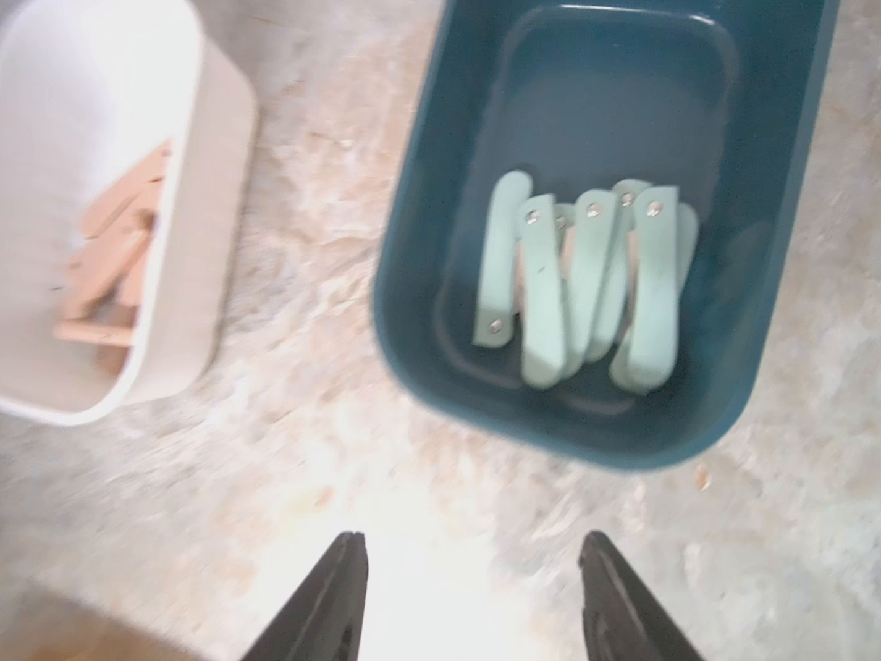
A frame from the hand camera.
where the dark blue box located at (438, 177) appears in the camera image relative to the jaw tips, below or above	above
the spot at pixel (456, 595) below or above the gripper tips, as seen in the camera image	below
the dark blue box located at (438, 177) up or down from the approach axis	up
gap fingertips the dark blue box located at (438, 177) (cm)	18.8
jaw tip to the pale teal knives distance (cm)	15.2
